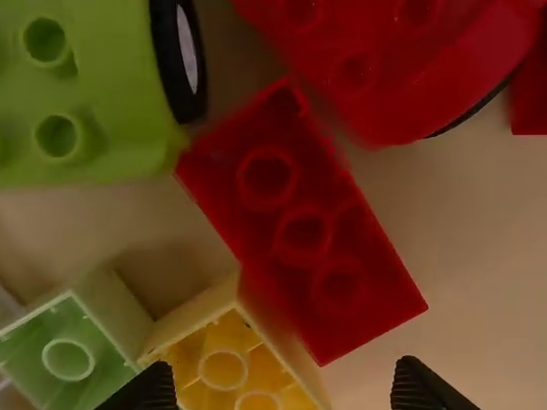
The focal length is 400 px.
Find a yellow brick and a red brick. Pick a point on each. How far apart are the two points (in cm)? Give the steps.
Yellow brick: at (242, 381), depth ≈ 10.9 cm
Red brick: at (300, 229), depth ≈ 9.6 cm
Offset across the image ≈ 4.4 cm
Depth offset = 10.9 - 9.6 = 1.3 cm
Total distance = √(offset across the image² + depth offset²) = √(4.4² + 1.3²) = 4.6 cm
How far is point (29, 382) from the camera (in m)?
0.111
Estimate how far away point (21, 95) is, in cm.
7.1
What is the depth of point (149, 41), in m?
0.064
